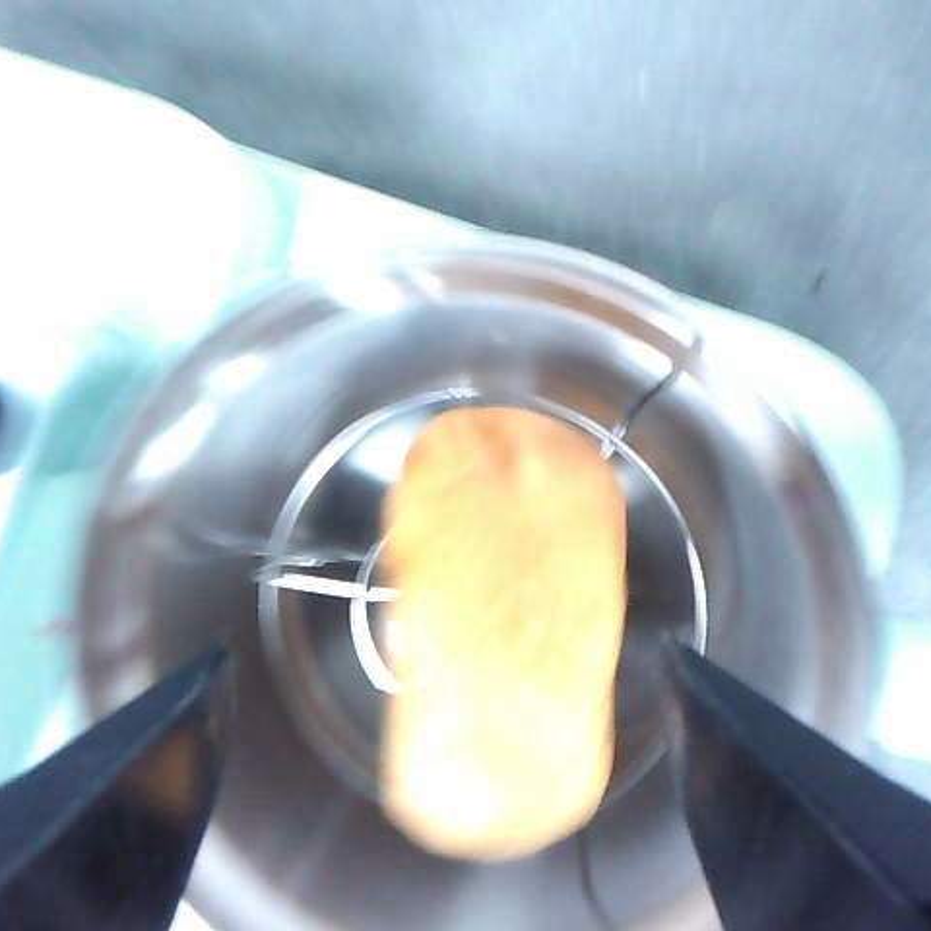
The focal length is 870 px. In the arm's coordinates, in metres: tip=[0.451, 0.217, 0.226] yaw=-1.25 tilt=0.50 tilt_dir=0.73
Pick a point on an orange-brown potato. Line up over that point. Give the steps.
Orange-brown potato: at (507, 503)
Where the gripper would land: (509, 628)
Offset right in the image ≈ -0.001 m
Offset up in the image ≈ 0.027 m
Image right, in the arm's axes = (cos(yaw), sin(yaw)) = (cos(-1.25), sin(-1.25)) = (0.315, -0.949)
Image up, in the arm's axes = (-sin(yaw), cos(yaw)) = (0.949, 0.315)
Move = offset right × image right + offset up × image up = -0.001 × (0.315, -0.949) + 0.027 × (0.949, 0.315) = (0.025, 0.009) m
Goal = tip + move = (0.451, 0.217) + (0.025, 0.009) = (0.476, 0.226) m
Distance to move = √(0.025² + 0.009²) = 0.027 m
Lined up to begin with (within 0.02 m)? 0.027 ≥ 0.02, so no
